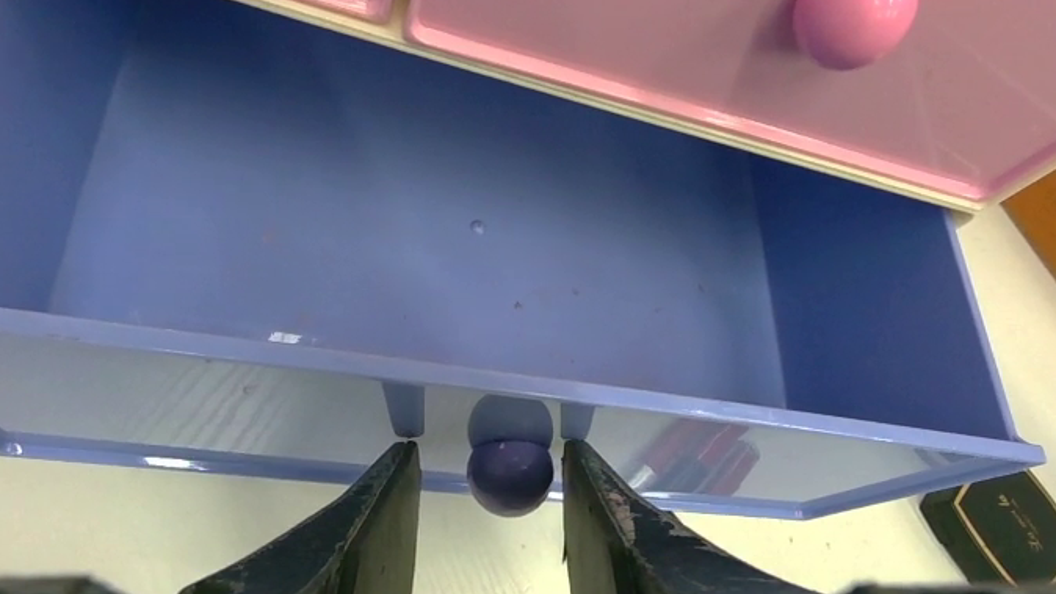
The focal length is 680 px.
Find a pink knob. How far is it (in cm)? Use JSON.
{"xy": [851, 24], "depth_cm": 11.9}
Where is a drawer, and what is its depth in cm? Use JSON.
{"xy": [237, 243], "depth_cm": 19.0}
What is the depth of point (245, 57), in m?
0.215
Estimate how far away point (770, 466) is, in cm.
16.3
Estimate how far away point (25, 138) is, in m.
0.148
